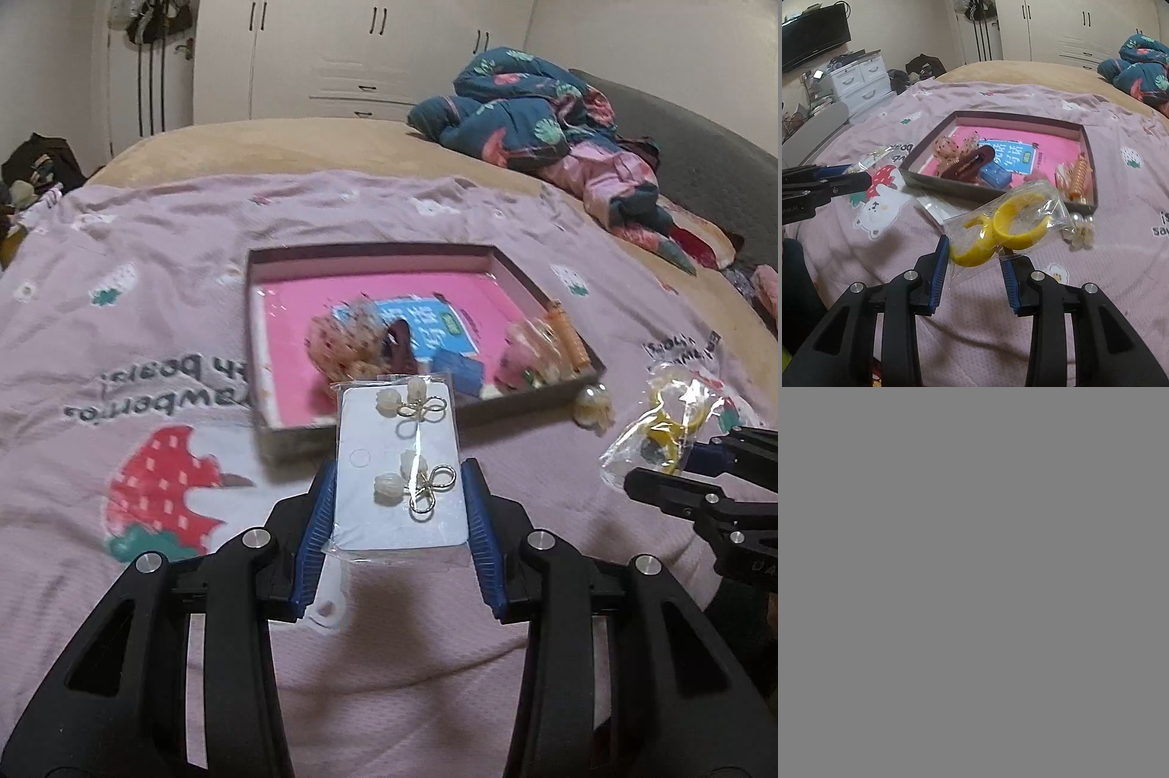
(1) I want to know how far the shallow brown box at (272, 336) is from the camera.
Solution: About 31.5 centimetres.
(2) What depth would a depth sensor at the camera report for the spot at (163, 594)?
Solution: About 5.8 centimetres.
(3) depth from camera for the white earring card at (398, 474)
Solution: About 11.5 centimetres.
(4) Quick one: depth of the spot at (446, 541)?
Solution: About 10.1 centimetres.
